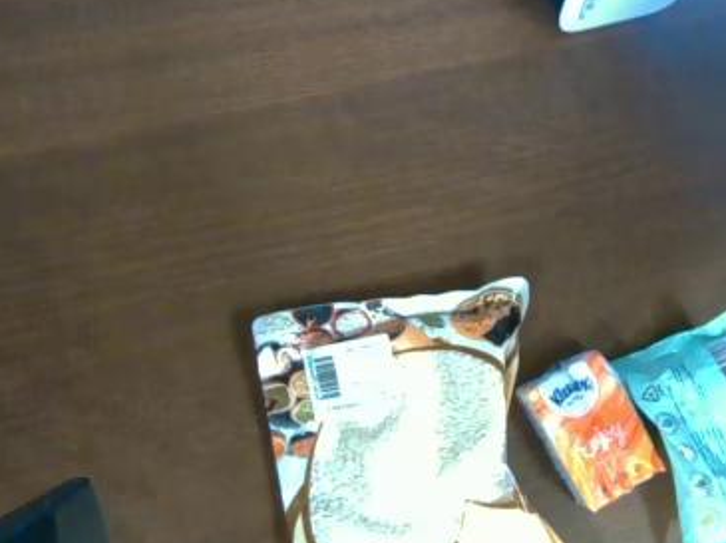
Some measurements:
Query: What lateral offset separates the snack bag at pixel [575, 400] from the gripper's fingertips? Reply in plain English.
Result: Seen from the wrist camera, the snack bag at pixel [575, 400] is offset from the fingertips by 80 mm to the right.
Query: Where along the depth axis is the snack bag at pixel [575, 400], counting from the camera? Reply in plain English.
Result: The z-distance from the camera to the snack bag at pixel [575, 400] is 351 mm.
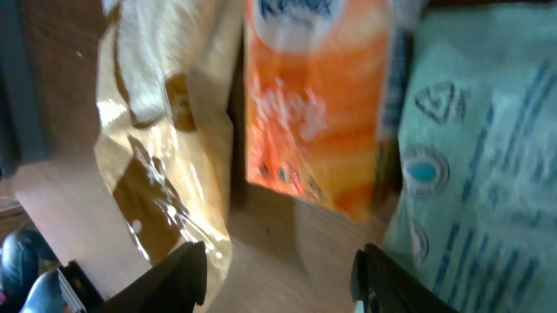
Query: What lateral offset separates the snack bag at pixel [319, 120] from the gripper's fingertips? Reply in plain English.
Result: Seen from the wrist camera, the snack bag at pixel [319, 120] is offset from the fingertips by 13 mm to the right.
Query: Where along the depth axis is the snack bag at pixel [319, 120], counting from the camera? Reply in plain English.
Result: The z-distance from the camera to the snack bag at pixel [319, 120] is 81 mm.
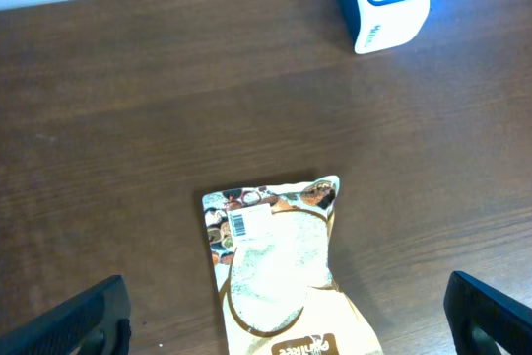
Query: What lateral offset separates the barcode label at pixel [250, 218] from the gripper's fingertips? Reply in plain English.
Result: Seen from the wrist camera, the barcode label at pixel [250, 218] is offset from the fingertips by 44 mm to the left.
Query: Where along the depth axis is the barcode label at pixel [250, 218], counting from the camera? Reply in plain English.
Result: The z-distance from the camera to the barcode label at pixel [250, 218] is 358 mm.
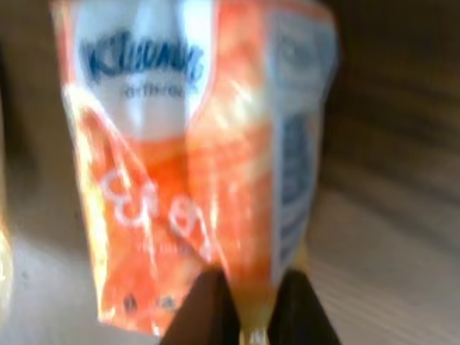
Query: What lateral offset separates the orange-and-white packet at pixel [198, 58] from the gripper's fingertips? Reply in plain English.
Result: Seen from the wrist camera, the orange-and-white packet at pixel [198, 58] is offset from the fingertips by 8 mm to the left.
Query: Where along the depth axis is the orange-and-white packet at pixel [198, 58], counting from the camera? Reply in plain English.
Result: The z-distance from the camera to the orange-and-white packet at pixel [198, 58] is 76 mm.
